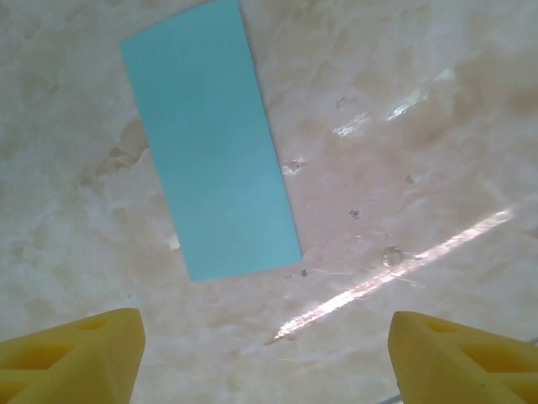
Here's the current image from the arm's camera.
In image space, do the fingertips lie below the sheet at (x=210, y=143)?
Yes
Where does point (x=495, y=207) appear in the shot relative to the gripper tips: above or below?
Above
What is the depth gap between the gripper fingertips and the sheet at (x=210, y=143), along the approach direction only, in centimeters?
17.2 centimeters
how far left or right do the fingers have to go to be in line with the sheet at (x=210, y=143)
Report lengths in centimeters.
Left by 4.2 centimeters
